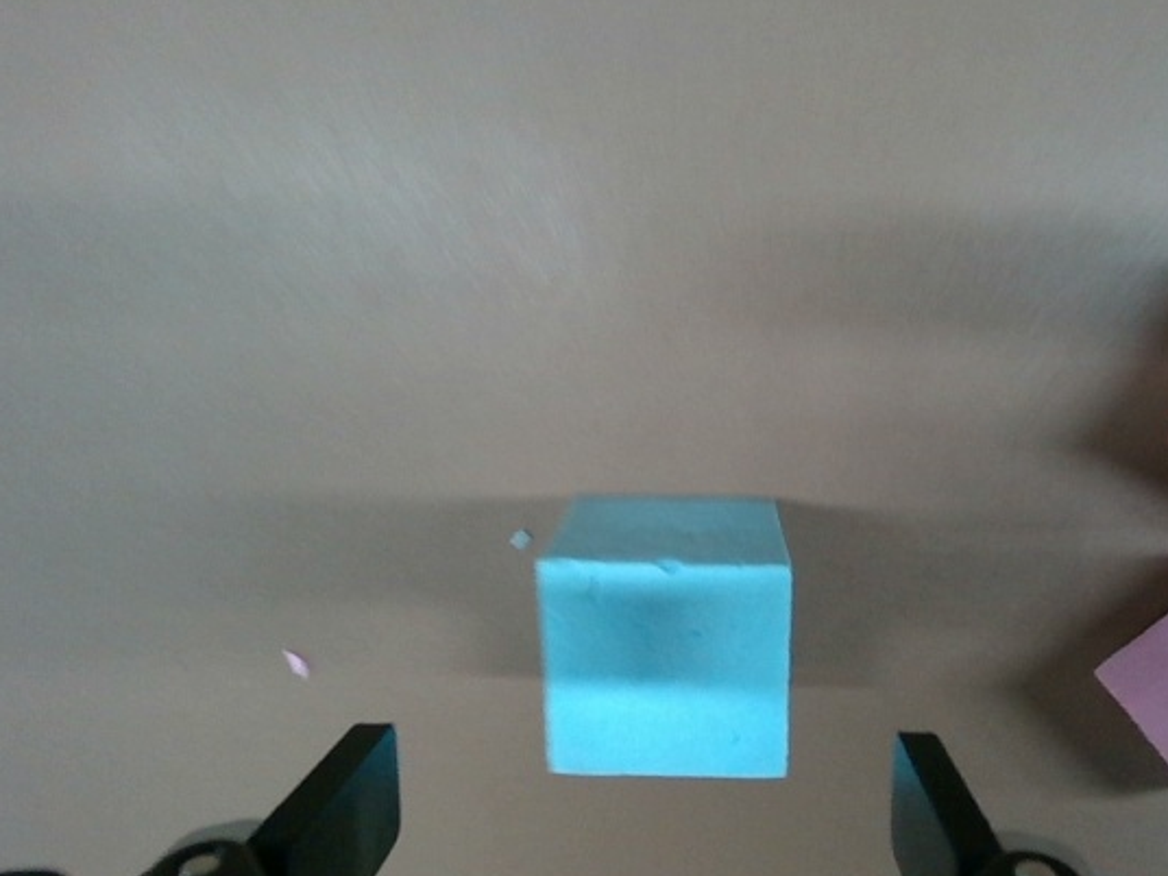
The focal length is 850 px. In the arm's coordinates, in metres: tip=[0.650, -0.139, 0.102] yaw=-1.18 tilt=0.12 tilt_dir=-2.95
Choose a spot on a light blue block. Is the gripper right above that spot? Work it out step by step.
Light blue block: at (661, 591)
Spot straight below the gripper: (663, 663)
Gap right in the image ~ 0.000 m
Gap up in the image ~ 0.019 m
Image right, in the arm's axes = (cos(yaw), sin(yaw)) = (cos(-1.18), sin(-1.18)) = (0.381, -0.925)
Image up, in the arm's axes = (-sin(yaw), cos(yaw)) = (0.925, 0.381)
Move = gap right * image right + gap up * image up = 0.000 * (0.381, -0.925) + 0.019 * (0.925, 0.381) = (0.018, 0.007) m
New position = tip + move = (0.650, -0.139) + (0.018, 0.007) = (0.668, -0.132) m
Distance to move = sqrt(0.018**2 + 0.007**2) = 0.019 m
Lined up (within 0.02 m)? 0.019 < 0.02, so yes
